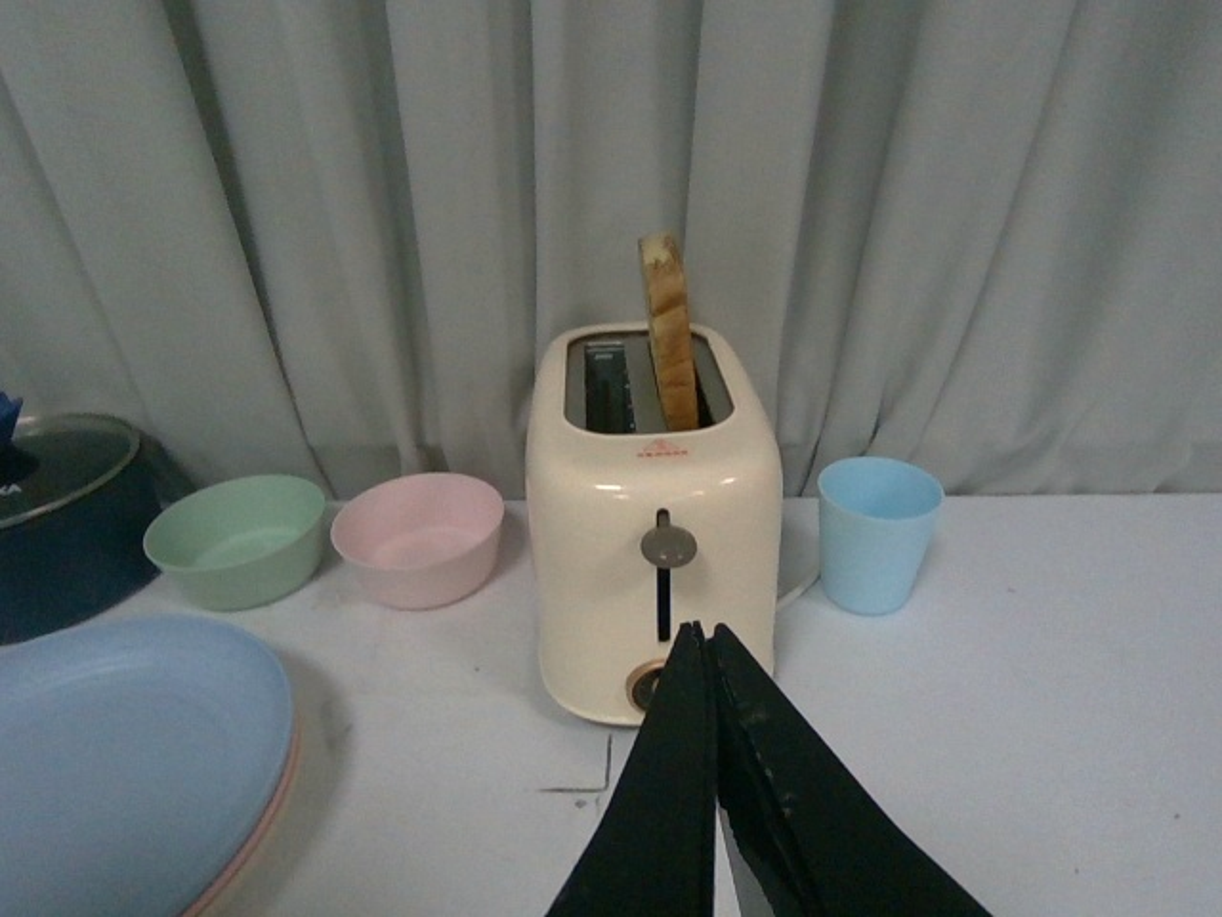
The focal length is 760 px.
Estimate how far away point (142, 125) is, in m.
0.451
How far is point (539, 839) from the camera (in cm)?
35.6
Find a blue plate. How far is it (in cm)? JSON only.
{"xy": [146, 726], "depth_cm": 42.0}
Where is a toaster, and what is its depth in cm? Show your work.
Position in the image: (655, 524)
Edges: (529, 524), (779, 524)
Size in pixels = 779 - 529 = 250 px
Actual size ~ 11.9 cm
Depth = focal length * actual size / size in pixels = 760 * 11.9 / 250 = 36.2 cm
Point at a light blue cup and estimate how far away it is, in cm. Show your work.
Position in the image: (867, 568)
Edges: (880, 457), (880, 614)
Size in pixels = 614 - 457 = 157 px
Actual size ~ 10.2 cm
Depth = focal length * actual size / size in pixels = 760 * 10.2 / 157 = 49.4 cm
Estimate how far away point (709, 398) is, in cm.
40.0
